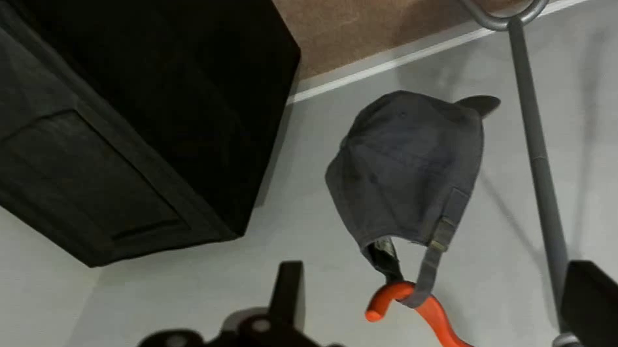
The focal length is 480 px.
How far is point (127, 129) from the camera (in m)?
0.854
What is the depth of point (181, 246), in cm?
112.5
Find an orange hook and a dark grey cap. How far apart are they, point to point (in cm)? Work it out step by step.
Orange hook: at (395, 291), depth: about 40.4 cm
Dark grey cap: at (401, 175), depth: about 42.5 cm
Gap in the image plane: about 10.1 cm
Depth gap = 42.5 - 40.4 = 2.1 cm
Total distance = sqrt(gap in the image plane^2 + depth gap^2) = sqrt(10.1^2 + 2.1^2) = 10.3 cm
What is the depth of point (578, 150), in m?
0.929
